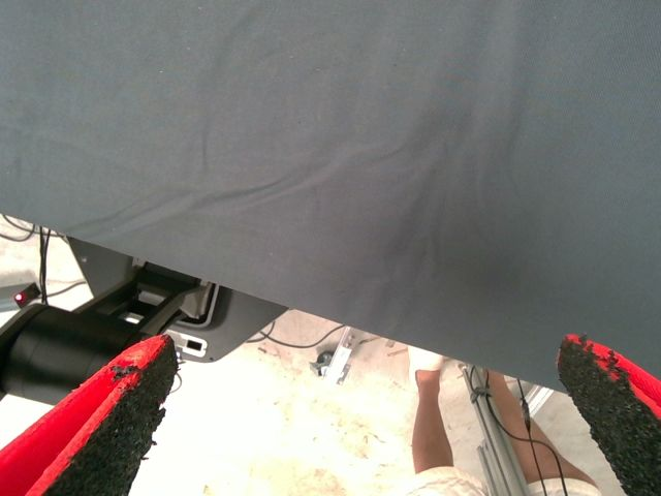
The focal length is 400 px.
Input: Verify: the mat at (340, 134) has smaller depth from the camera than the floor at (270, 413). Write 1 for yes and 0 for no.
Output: 1
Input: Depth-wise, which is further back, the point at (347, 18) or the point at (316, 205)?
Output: The point at (316, 205).
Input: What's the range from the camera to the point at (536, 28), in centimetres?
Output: About 22 cm.
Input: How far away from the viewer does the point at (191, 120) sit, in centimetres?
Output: About 25 cm.
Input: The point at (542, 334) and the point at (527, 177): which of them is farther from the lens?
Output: The point at (542, 334).
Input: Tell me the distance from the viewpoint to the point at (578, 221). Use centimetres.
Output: About 27 cm.
